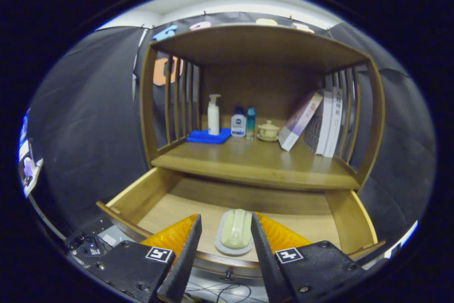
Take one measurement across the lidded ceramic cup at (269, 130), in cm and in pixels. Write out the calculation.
Actual span ~ 8.5 cm
Endpoints: (256, 128), (278, 133)
Span in the image = sqrt((278 - 256)**2 + (133 - 128)**2) = 23 px
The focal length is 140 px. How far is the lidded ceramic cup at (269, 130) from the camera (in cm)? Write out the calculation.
Distance = focal length * actual span / span in the image = 140 * 8.5 / 23 = 51.7 cm
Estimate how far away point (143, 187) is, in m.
0.282
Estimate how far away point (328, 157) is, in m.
0.378
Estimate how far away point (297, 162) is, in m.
0.344
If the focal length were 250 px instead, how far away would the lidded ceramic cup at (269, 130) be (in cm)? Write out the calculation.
Distance = focal length * actual span / span in the image = 250 * 8.5 / 23 = 92.4 cm
